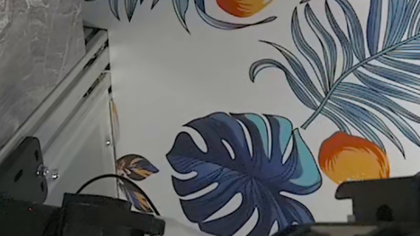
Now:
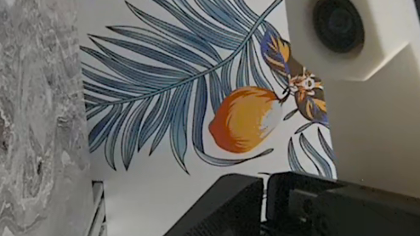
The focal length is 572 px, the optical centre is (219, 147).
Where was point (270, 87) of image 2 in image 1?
out of view
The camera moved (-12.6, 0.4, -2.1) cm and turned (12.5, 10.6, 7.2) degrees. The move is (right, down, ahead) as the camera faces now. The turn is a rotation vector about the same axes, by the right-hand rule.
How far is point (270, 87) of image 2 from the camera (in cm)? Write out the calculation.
Match in image 1: out of view, so can't triangulate
Estimated depth ~ 66.9 cm
